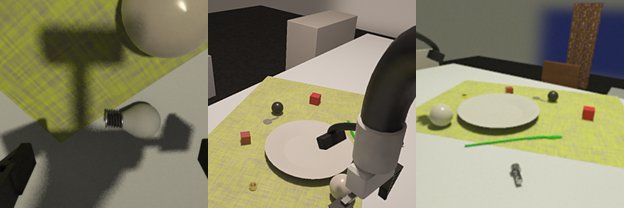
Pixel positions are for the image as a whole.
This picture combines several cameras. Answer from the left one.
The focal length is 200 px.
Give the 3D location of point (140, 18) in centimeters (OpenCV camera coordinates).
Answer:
(1.8, -4.3, 10.1)

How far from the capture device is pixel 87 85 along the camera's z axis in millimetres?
172

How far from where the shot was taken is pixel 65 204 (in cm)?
25.2

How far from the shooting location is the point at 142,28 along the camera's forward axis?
10.3cm

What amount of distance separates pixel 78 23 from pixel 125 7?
1.95 inches

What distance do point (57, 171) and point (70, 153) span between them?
0.100 ft

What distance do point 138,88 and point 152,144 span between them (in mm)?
66

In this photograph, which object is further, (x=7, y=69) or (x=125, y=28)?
(x=7, y=69)

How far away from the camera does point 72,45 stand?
0.511 feet

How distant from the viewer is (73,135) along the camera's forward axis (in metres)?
0.20

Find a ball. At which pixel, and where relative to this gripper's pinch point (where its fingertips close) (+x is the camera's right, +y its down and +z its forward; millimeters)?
[170, 24], offset (24, -69, -39)

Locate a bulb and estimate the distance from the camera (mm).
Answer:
(136, 121), 159 mm

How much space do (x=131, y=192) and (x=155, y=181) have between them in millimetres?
32

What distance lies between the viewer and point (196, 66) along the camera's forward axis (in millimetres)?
164

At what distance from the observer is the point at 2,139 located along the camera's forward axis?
0.658ft

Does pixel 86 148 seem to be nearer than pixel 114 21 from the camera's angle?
No

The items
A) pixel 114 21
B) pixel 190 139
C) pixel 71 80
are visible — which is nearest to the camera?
pixel 114 21

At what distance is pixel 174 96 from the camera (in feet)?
0.58

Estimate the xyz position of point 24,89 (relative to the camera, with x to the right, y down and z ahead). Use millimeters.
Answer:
(-67, -13, 174)
